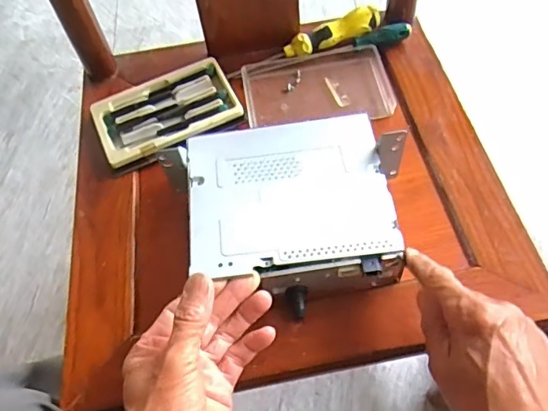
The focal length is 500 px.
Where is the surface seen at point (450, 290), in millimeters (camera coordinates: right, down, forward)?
(124, 60, 348)

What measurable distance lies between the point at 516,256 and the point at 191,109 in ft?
1.168

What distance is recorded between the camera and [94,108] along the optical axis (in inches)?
21.93

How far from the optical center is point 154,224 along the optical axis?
0.499 metres

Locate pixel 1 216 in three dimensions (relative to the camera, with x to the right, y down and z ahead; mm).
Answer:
(-538, 22, 1013)

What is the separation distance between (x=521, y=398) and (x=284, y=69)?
1.358 ft

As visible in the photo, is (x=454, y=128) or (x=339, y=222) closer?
(x=339, y=222)

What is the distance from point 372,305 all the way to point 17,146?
3.091 feet

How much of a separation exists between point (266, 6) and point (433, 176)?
25.2 centimetres

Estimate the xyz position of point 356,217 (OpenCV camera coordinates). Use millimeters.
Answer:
(70, 10, 425)

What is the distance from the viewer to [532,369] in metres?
0.312

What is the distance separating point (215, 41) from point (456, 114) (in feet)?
0.908

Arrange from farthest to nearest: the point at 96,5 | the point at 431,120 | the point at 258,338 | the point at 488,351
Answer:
the point at 96,5 → the point at 431,120 → the point at 258,338 → the point at 488,351

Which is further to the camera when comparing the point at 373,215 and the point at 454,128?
the point at 454,128

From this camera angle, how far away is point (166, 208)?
507mm

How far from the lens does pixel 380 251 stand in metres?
0.409

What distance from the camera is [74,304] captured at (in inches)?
18.06

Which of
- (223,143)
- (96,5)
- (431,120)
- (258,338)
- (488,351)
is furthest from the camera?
(96,5)

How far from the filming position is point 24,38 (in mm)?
1275

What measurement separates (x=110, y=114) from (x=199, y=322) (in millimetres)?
297

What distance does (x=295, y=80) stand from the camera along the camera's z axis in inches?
22.60

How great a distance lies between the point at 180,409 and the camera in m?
0.313
